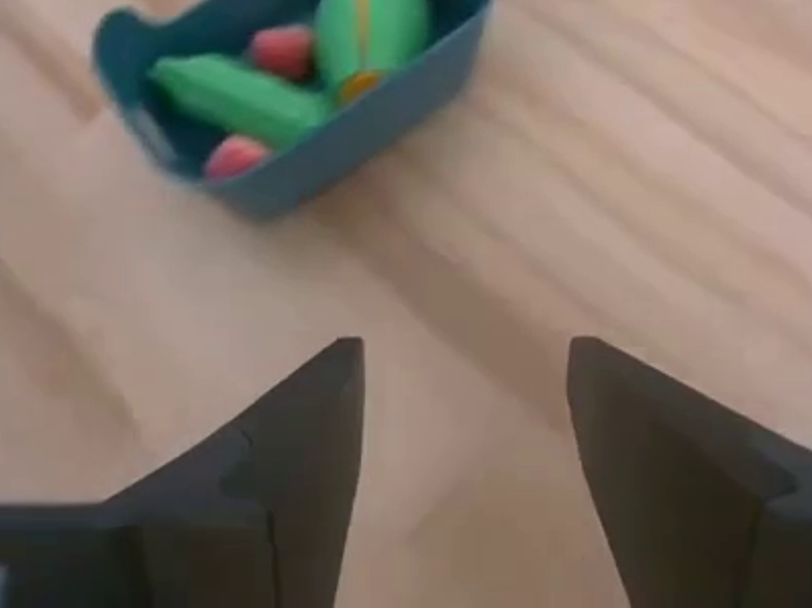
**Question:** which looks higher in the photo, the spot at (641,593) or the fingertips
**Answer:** The fingertips.

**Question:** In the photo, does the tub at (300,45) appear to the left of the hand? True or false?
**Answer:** True.

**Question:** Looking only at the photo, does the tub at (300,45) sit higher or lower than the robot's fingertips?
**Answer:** Higher.

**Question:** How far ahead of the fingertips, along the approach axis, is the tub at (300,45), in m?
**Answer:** 0.227 metres.

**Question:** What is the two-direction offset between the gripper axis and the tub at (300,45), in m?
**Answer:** 0.063 metres to the left and 0.035 metres up.

